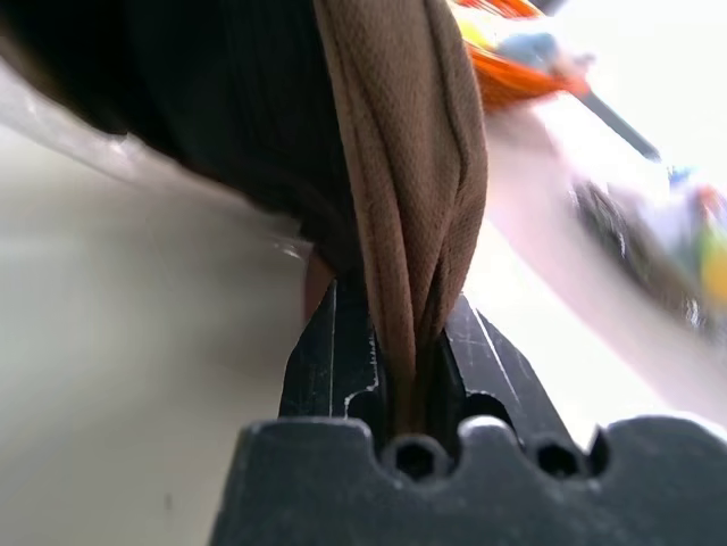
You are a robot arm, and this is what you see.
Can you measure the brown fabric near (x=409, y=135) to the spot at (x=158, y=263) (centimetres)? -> Looks like 13.3 cm.
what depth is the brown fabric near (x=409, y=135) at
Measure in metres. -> The depth is 0.065 m.
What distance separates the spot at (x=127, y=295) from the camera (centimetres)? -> The spot at (x=127, y=295) sits about 15.5 cm away.
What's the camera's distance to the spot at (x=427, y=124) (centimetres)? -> That's 6.8 cm.
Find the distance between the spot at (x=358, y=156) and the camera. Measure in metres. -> 0.066 m, roughly.
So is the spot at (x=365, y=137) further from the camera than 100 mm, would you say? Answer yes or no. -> no
